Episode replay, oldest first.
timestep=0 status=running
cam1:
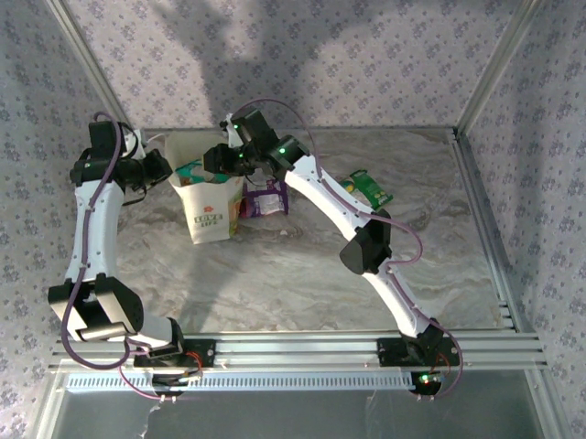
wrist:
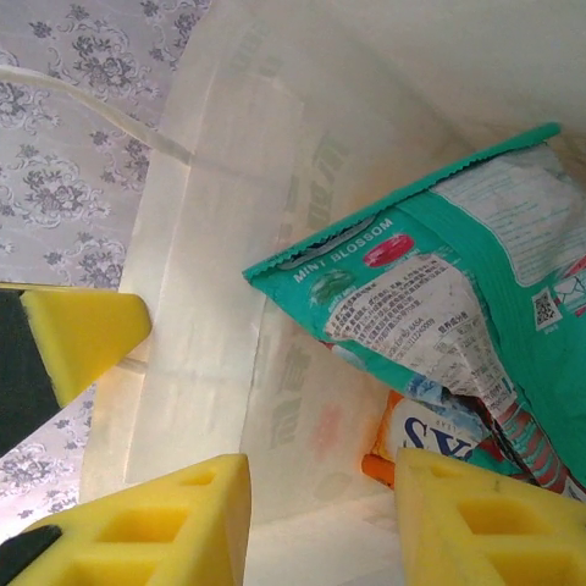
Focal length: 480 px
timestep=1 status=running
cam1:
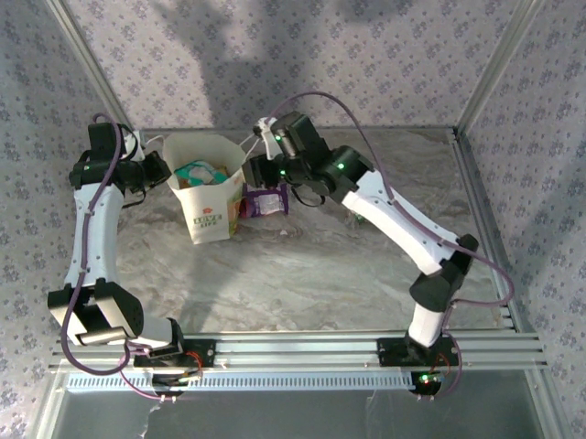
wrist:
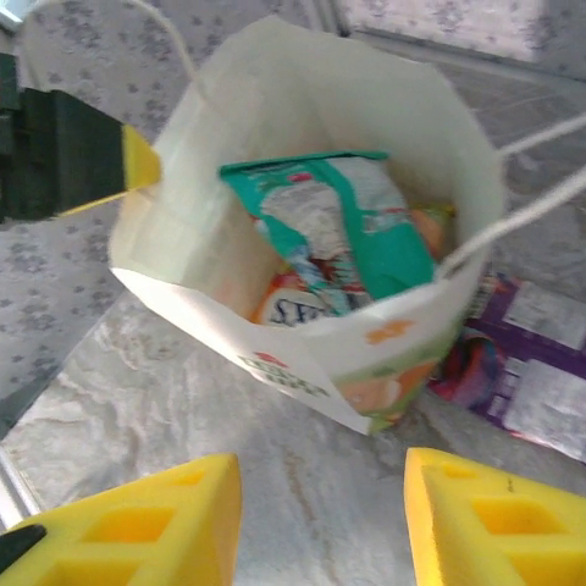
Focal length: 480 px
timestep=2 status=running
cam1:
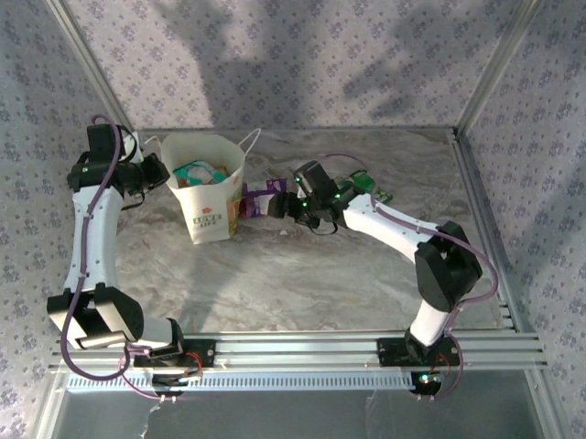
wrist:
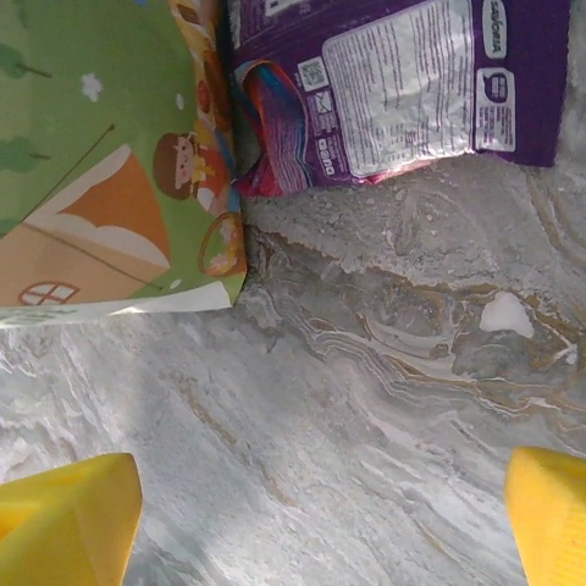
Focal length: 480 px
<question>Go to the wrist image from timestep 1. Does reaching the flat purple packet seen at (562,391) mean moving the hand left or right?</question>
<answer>Right.</answer>
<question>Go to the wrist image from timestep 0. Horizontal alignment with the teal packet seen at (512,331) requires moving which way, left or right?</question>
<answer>Right.</answer>
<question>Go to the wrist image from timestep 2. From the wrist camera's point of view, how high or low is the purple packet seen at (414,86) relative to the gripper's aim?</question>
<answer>Up: 6.6 cm.</answer>
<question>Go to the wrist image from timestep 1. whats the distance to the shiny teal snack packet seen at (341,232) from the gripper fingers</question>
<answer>22.4 cm.</answer>
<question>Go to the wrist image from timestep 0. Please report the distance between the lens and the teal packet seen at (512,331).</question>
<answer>15.2 cm.</answer>
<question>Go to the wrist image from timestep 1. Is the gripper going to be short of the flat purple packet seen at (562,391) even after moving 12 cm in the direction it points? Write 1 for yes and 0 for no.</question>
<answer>1</answer>
